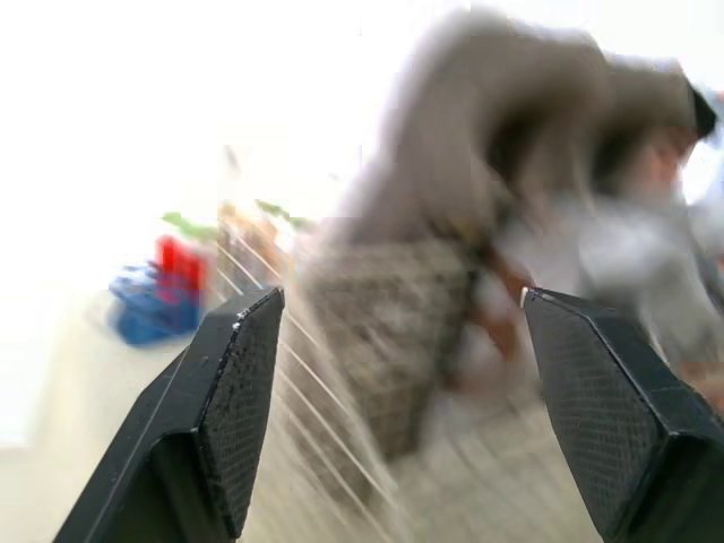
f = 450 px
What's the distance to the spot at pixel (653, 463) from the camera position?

approx. 2.3 in

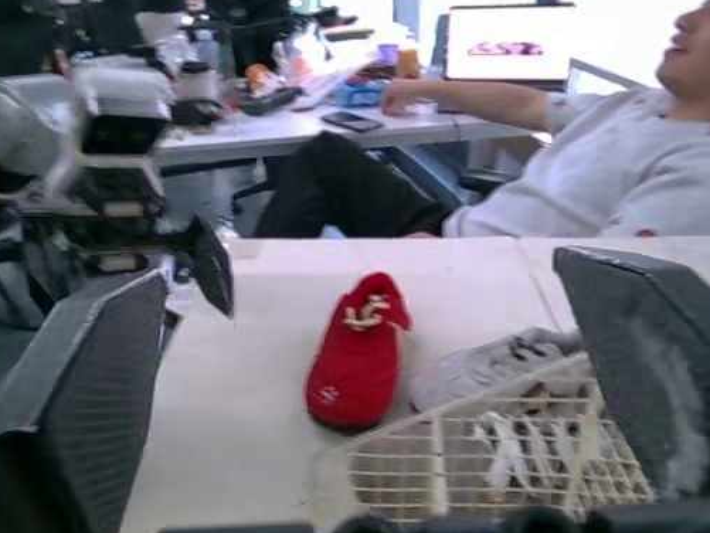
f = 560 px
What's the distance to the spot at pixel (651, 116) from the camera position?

approx. 34.6 in

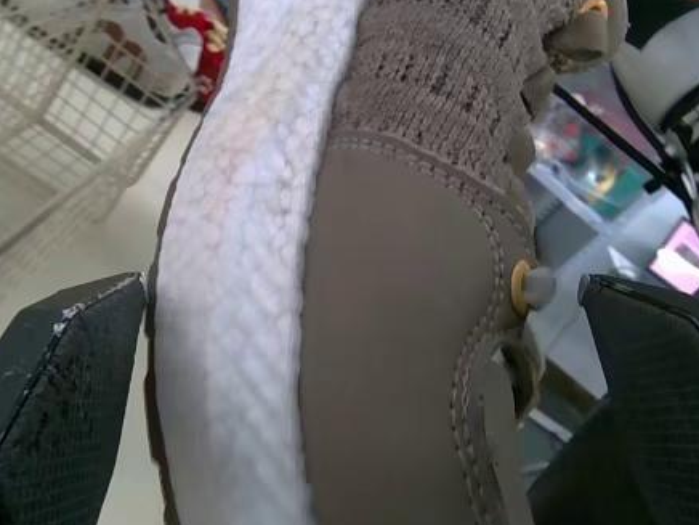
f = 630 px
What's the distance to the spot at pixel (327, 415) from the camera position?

approx. 3.4 in

